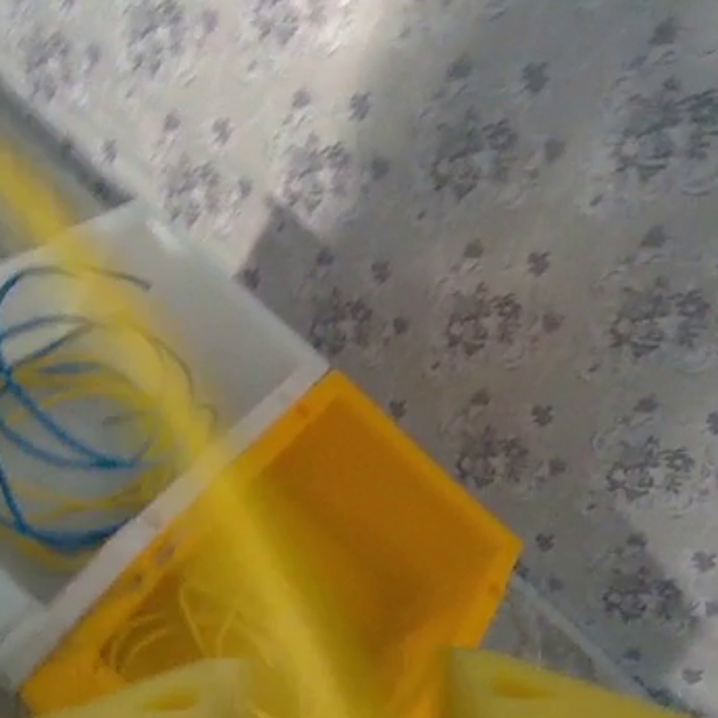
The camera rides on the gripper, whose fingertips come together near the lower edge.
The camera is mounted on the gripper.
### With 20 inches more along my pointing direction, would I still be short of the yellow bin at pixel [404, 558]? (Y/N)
N

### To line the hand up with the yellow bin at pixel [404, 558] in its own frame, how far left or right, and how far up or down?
1.3 inches right; 6.9 inches down

